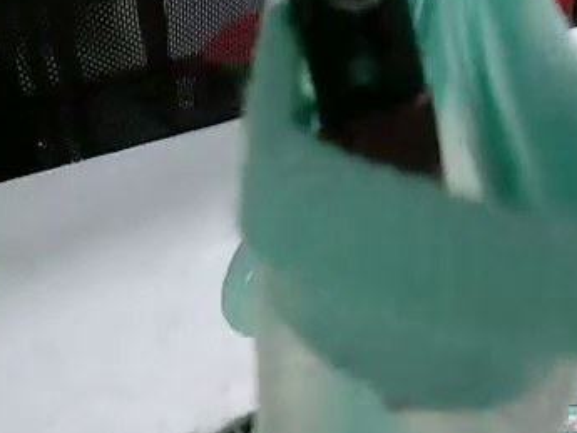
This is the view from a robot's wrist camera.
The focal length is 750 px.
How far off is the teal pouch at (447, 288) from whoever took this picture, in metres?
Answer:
Estimated at 0.069 m.
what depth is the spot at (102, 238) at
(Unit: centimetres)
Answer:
About 41.2 cm.
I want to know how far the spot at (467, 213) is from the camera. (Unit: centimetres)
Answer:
It's 7.0 cm away.
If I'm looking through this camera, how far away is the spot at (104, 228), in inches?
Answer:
Somewhere near 16.5 in.
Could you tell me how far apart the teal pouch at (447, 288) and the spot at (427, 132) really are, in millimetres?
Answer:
About 18 mm.
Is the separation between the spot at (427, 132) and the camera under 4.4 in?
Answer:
Yes.
